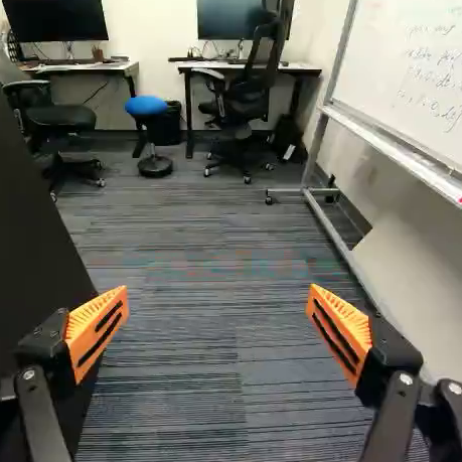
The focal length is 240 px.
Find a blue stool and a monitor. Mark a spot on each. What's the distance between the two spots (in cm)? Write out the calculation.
Blue stool: at (146, 110), depth ~ 175.0 cm
Monitor: at (43, 15), depth ~ 191.9 cm
Gap across the image ~ 128.9 cm
Depth gap = 191.9 - 175.0 = 16.9 cm
Distance = sqrt(gap across the image**2 + depth gap**2) = sqrt(128.9**2 + 16.9**2) = 130.0 cm
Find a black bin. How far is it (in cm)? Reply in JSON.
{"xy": [164, 133], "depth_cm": 259.6}
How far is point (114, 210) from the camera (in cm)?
173.3
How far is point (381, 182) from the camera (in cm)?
136.4
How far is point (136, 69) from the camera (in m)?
2.38
